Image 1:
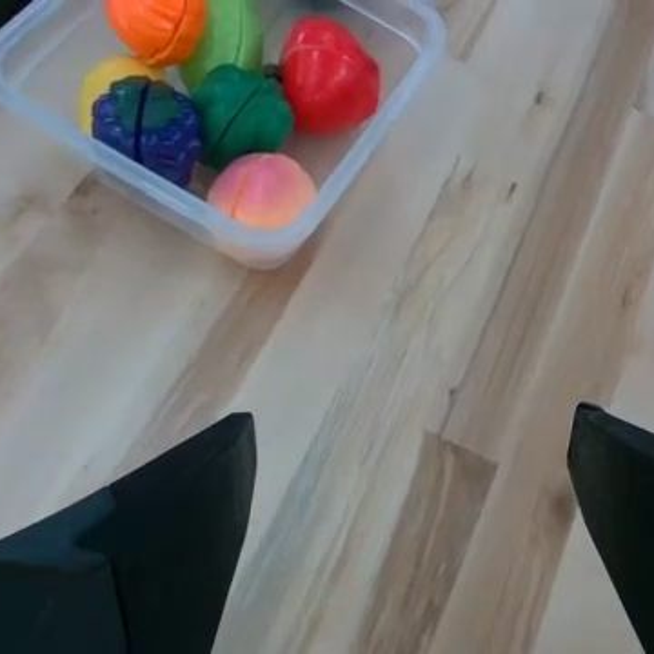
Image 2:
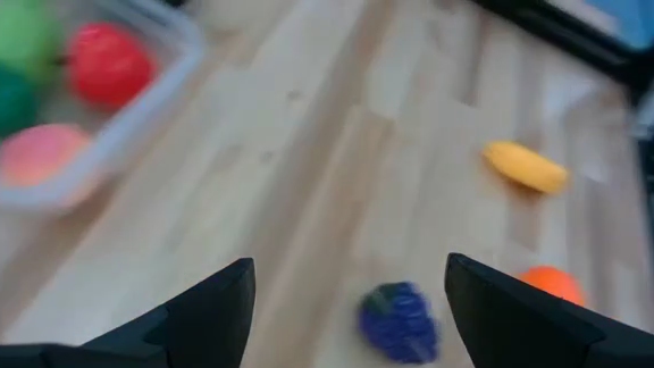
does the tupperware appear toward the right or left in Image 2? left
